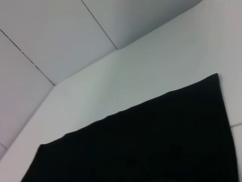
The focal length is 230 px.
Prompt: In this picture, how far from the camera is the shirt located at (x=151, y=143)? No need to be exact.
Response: 15 inches

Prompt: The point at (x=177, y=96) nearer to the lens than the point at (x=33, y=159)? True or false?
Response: true

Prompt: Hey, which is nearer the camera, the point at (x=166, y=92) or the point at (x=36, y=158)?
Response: the point at (x=166, y=92)

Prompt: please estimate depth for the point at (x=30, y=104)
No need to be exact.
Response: 40 inches

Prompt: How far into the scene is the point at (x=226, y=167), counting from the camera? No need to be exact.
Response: 11 inches

